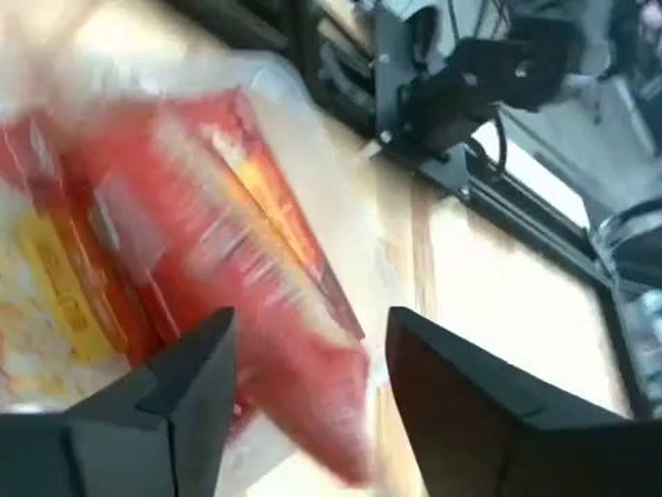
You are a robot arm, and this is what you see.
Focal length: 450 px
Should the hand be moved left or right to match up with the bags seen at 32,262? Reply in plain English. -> My answer: left.
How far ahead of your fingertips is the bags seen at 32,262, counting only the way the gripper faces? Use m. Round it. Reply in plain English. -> 0.06 m ahead.
